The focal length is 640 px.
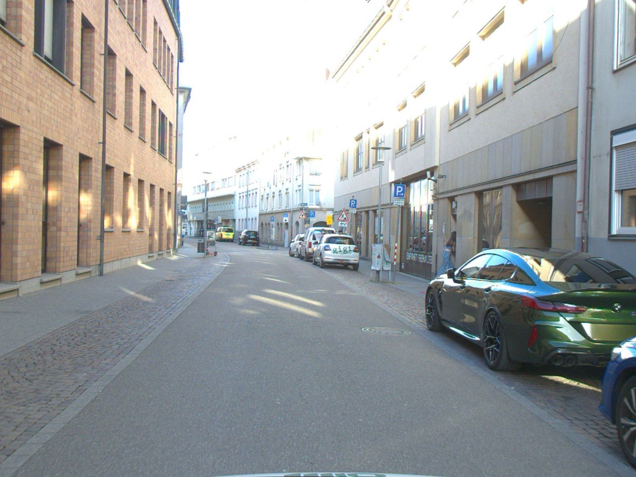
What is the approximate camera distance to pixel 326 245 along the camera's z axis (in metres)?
28.4

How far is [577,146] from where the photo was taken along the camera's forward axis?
490 inches

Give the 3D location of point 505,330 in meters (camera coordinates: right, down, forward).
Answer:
(2.07, 0.97, 7.17)

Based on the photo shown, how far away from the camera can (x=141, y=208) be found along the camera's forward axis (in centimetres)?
2834

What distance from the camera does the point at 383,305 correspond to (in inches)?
526

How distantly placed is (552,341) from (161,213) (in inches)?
1164

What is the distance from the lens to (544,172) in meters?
14.1

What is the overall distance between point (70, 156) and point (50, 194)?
3.93 ft

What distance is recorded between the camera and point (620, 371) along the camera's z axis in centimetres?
494

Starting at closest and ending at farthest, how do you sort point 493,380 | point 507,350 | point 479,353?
point 493,380, point 507,350, point 479,353

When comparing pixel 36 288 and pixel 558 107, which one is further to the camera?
pixel 36 288

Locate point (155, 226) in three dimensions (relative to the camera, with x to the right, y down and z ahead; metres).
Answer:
(-8.01, -0.57, 31.36)

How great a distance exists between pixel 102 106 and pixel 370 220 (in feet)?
61.4

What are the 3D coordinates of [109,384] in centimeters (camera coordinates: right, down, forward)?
(-208, 139, 637)

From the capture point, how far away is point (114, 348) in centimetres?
821

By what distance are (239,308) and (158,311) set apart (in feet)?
4.92

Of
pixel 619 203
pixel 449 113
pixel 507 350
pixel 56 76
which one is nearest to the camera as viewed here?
pixel 507 350

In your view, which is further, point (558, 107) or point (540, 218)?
point (540, 218)

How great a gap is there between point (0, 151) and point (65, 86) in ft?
12.1

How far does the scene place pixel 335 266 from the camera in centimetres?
2789

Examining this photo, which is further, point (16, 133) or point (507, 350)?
point (16, 133)

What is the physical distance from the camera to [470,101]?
63.8 feet

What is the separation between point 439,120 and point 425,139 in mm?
1699
